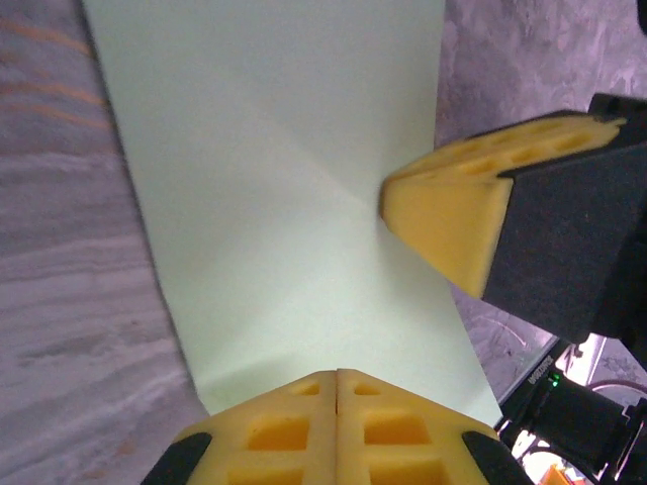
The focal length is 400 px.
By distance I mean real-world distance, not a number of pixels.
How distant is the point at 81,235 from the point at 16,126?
21 mm

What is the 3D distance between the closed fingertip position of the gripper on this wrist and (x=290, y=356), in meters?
0.034

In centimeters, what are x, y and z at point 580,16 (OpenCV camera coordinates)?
(11.8, -10.6, 18.3)

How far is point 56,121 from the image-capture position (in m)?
0.064

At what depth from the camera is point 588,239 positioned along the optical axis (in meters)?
0.098

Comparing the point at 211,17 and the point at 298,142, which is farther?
the point at 298,142

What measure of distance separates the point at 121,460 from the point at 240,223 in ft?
0.209

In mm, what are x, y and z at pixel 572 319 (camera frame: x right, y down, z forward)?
(68, 21, 109)

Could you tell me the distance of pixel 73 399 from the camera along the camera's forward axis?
8.2cm

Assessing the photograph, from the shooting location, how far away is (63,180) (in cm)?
6.8

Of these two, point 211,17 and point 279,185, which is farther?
point 279,185

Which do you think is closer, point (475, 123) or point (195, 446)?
point (195, 446)

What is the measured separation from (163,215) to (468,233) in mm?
75

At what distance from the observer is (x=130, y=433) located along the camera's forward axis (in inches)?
3.69

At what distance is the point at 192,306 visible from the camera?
94 mm

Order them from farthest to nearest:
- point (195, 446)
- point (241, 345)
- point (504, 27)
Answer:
point (504, 27), point (241, 345), point (195, 446)

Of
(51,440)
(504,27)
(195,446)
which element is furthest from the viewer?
(504,27)

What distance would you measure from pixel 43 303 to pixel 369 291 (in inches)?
3.78

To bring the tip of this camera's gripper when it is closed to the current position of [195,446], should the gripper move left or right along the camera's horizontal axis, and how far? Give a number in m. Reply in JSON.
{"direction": "left", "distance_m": 0.022}

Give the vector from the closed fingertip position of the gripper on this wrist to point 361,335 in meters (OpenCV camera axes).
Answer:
(0.011, -0.001, 0.054)

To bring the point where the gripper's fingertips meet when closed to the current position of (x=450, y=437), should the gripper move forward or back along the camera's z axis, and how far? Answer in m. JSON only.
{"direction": "back", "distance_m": 0.031}

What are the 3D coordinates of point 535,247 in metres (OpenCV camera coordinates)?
(0.053, 0.001, 0.101)

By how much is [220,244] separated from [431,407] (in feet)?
0.188

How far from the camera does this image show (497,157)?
0.111 meters

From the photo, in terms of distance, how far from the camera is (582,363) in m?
0.502

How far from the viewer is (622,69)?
0.247 meters

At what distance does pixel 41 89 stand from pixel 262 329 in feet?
0.245
